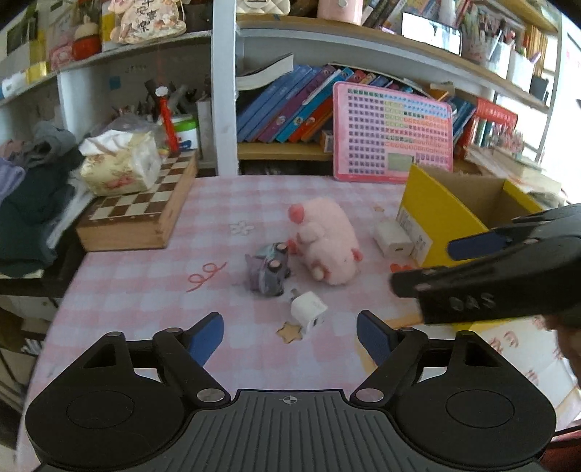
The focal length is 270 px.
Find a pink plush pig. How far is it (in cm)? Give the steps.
Position in the image: (327, 243)
Edge pixels: (310, 199), (336, 285)
Size in the image = sqrt((336 - 310)**2 + (285 - 199)**2) = 90 px
Real size ~ 10.3 cm
Depth = focal length * real size / size in the image = 270 * 10.3 / 90 = 30.9 cm
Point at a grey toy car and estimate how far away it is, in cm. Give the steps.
Position in the image: (269, 272)
Edge pixels: (265, 245), (271, 296)
Size in the image = sqrt((271 - 265)**2 + (296 - 245)**2) = 51 px
Real size ~ 5.8 cm
Depth = focal length * real size / size in the image = 270 * 5.8 / 51 = 30.7 cm
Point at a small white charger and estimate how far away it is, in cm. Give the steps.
Position in the image: (309, 312)
Edge pixels: (292, 318), (316, 295)
Size in the image = sqrt((316 - 292)**2 + (318 - 295)**2) = 33 px
Real size ~ 3.4 cm
Depth = focal length * real size / size in the image = 270 * 3.4 / 33 = 27.8 cm
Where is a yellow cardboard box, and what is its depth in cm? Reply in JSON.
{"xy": [436, 218], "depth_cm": 30.8}
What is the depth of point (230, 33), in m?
0.358
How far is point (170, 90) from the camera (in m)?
0.539
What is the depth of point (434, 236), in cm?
31.5
